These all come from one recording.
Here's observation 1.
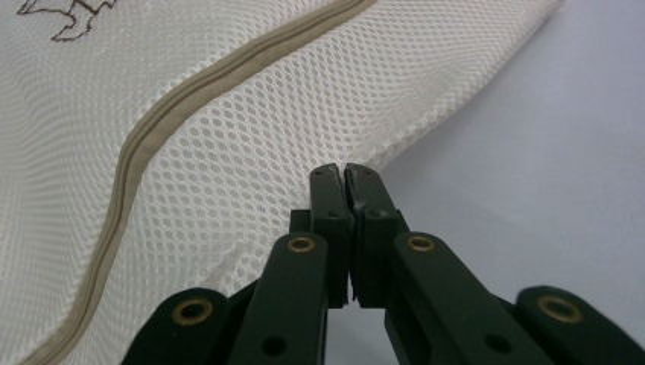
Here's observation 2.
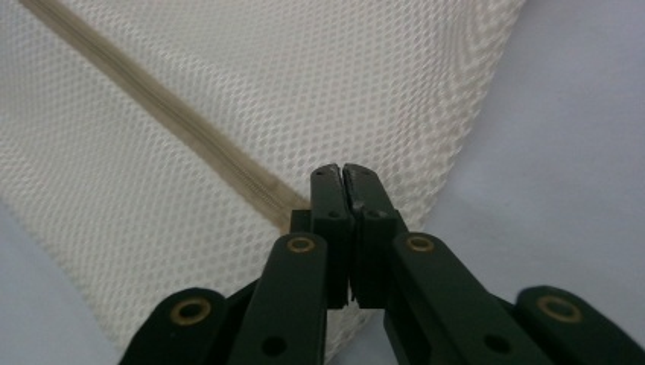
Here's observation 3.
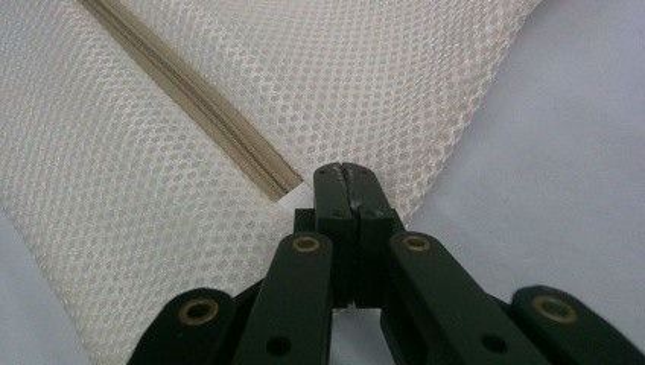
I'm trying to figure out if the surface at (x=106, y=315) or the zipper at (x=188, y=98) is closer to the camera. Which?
the surface at (x=106, y=315)
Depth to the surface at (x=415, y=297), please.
about 5.6 cm
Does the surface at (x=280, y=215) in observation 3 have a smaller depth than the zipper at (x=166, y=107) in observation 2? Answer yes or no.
yes
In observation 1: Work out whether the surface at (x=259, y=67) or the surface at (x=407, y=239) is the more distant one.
the surface at (x=259, y=67)
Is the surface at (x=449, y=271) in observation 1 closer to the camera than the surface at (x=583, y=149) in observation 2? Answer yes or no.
yes
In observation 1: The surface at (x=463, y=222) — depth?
about 14.5 cm
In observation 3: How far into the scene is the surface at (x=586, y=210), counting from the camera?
about 10.4 cm
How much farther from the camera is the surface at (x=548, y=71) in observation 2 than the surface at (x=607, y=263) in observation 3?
2.4 cm
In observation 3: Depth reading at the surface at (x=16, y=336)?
about 11.0 cm
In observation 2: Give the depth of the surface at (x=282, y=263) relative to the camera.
about 6.3 cm
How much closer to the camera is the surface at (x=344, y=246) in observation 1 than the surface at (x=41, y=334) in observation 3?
3.1 cm
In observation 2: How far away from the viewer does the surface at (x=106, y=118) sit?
about 14.7 cm
